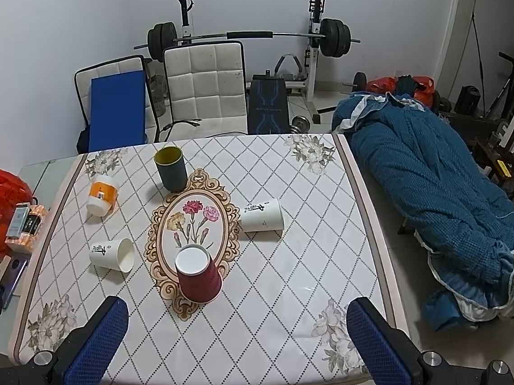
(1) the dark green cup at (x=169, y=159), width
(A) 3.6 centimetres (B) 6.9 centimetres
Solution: (B) 6.9 centimetres
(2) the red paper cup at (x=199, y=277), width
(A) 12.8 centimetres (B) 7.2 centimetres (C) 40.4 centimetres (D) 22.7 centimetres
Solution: (B) 7.2 centimetres
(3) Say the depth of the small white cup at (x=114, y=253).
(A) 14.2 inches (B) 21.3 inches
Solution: (B) 21.3 inches
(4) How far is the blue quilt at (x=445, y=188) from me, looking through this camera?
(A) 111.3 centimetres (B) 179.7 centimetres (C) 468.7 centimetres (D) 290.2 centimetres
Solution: (A) 111.3 centimetres
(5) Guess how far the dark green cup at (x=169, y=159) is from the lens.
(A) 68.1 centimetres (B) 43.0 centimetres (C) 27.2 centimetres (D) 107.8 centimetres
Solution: (A) 68.1 centimetres
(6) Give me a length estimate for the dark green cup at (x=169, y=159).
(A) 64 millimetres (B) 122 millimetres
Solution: (B) 122 millimetres
